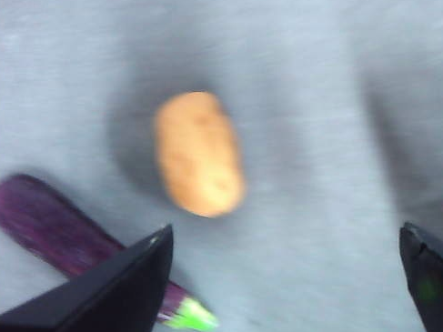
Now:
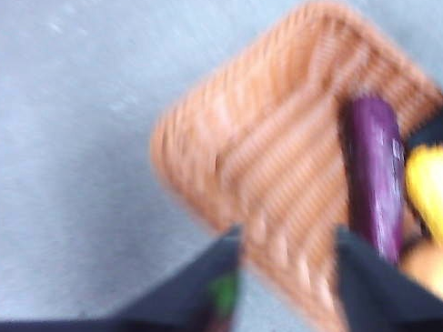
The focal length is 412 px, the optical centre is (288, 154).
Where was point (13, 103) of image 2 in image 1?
[45, 73]
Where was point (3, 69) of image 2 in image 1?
[49, 24]
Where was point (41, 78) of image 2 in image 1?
[89, 53]
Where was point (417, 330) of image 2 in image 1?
on the gripper
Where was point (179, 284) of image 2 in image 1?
on the gripper
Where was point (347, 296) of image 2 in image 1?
on the gripper
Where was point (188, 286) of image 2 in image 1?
on the gripper
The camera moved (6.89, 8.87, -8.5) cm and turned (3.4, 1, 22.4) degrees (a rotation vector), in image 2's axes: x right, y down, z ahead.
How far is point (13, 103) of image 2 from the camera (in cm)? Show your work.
Same point in image 1: (45, 73)
Lens distortion: small
Without the rotation = (45, 73) rotated by (-3.4, -1, -22.4) degrees = (28, 197)
Parallax in y = 197 − 103 = 94 px
Pixels from centre = 197 − 154 = 43 px
Depth = (focal length × move down − pixels from centre × move ahead) ÷ parallax = (412 × 8.87 − 43 × (-8.5)) ÷ 94 = (3654.44 − (-365.5)) ÷ 94 = 4019.94 ÷ 94 = 42.8 cm
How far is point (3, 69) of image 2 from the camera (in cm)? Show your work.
Same point in image 1: (49, 24)
Lens distortion: small
Without the rotation = (49, 24) rotated by (-3.4, -1, -22.4) degrees = (15, 150)
Parallax in y = 150 − 69 = 81 px
Pixels from centre = 150 − 154 = -4 px
Depth = (focal length × move down − pixels from centre × move ahead) ÷ parallax = (412 × 8.87 − (-4) × (-8.5)) ÷ 81 = (3654.44 − 34) ÷ 81 = 3620.44 ÷ 81 = 44.7 cm
